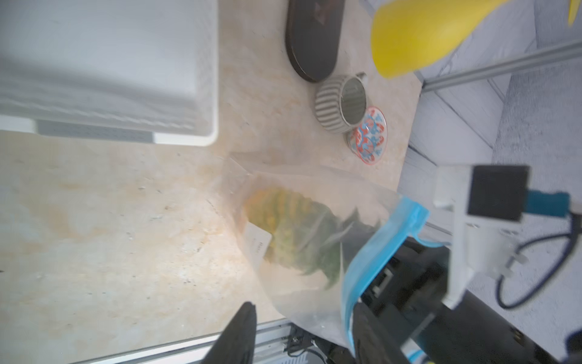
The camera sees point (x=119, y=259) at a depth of 27 centimetres.
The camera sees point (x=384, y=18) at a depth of 22 centimetres.
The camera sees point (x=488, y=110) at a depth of 59 centimetres.
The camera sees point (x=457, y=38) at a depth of 21 centimetres.
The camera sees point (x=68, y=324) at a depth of 25 centimetres.
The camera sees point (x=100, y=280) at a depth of 27 centimetres.
